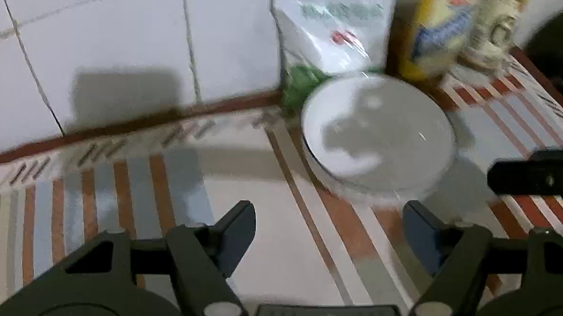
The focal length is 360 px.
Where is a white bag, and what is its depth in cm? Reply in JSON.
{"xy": [337, 15], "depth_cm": 31.3}
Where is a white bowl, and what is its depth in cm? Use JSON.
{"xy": [376, 134], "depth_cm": 30.4}
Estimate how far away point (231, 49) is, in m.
0.324
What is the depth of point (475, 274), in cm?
7.3
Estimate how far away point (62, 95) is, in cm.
27.0
